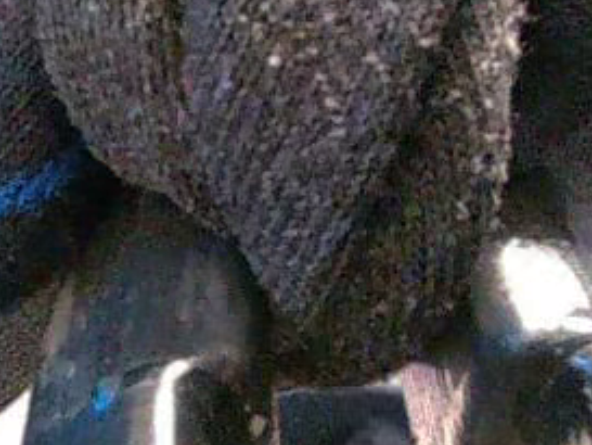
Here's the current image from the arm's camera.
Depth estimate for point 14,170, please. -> 0.06 metres
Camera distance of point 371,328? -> 0.06 metres
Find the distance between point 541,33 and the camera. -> 0.06 metres
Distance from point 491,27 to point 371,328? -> 0.02 metres
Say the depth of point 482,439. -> 0.06 metres
